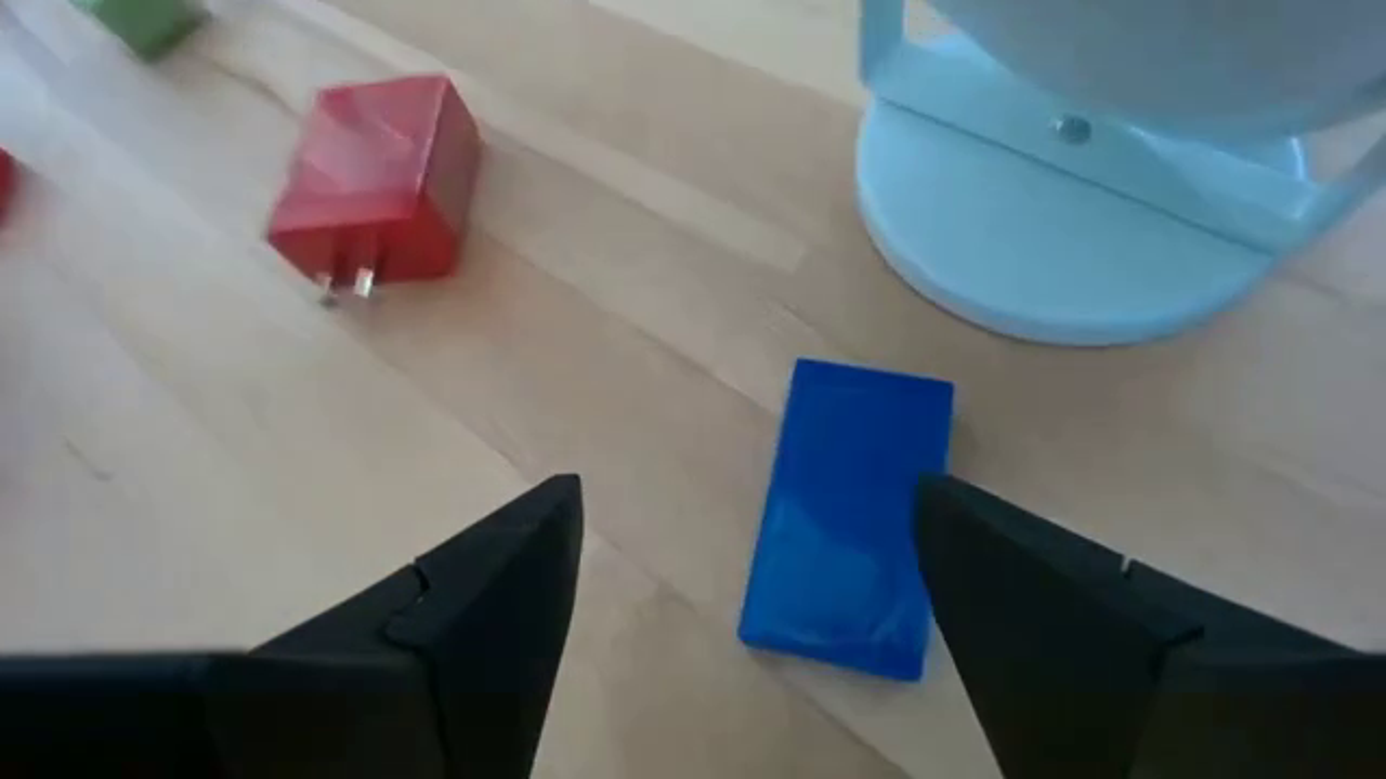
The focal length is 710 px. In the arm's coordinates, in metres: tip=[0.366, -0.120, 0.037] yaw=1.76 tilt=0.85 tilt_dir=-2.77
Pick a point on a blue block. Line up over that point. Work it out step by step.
Blue block: pixel (834, 609)
Spot straight below the gripper: (780, 558)
Offset right in the image ≈ 0.010 m
Offset up in the image ≈ -0.010 m
Image right, in the arm's axes = (cos(yaw), sin(yaw)) = (cos(1.76), sin(1.76)) = (-0.188, 0.982)
Image up, in the arm's axes = (-sin(yaw), cos(yaw)) = (-0.982, -0.188)
Move = offset right · image right + offset up · image up = 0.010 · (-0.188, 0.982) + (-0.010) · (-0.982, -0.188) = (0.008, 0.012) m
Goal = tip + move = (0.366, -0.120) + (0.008, 0.012) = (0.374, -0.108) m
Length of the move = √(0.008² + 0.012²) = 0.014 m
Already lined up (within 0.02 m)? 0.014 < 0.02, so yes
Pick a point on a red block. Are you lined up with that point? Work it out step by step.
Red block: pixel (369, 217)
Spot straight below the gripper: (780, 558)
Offset right in the image ≈ -0.103 m
Offset up in the image ≈ 0.092 m
Image right, in the arm's axes = (cos(yaw), sin(yaw)) = (cos(1.76), sin(1.76)) = (-0.188, 0.982)
Image up, in the arm's axes = (-sin(yaw), cos(yaw)) = (-0.982, -0.188)
Move = offset right · image right + offset up · image up = -0.103 · (-0.188, 0.982) + 0.092 · (-0.982, -0.188) = (-0.071, -0.118) m
Goal = tip + move = (0.366, -0.120) + (-0.071, -0.118) = (0.295, -0.238) m
Length of the move = √((-0.071)² + (-0.118)²) = 0.138 m
Lined up (within 0.02 m)? 0.138 ≥ 0.02, so no
